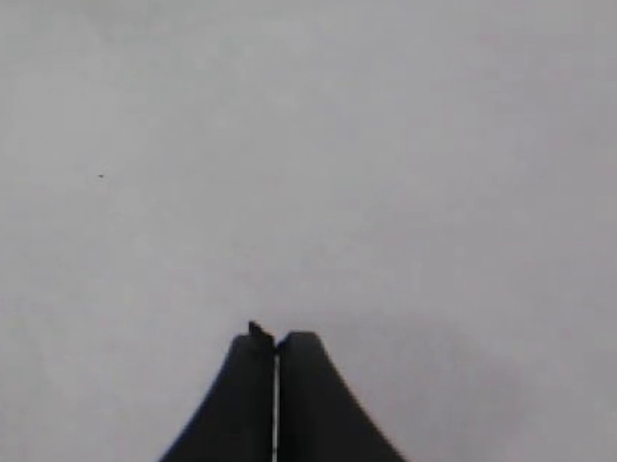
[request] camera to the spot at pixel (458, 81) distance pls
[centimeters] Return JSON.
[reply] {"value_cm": 33.9}
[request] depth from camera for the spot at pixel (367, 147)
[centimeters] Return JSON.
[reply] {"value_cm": 30.4}
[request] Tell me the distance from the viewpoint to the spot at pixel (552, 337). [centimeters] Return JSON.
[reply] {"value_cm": 25.6}
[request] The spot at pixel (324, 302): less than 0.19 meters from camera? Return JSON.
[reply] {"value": false}
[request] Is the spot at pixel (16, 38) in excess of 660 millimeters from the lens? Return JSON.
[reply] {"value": false}
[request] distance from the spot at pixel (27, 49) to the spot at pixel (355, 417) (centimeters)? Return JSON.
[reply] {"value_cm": 28.6}
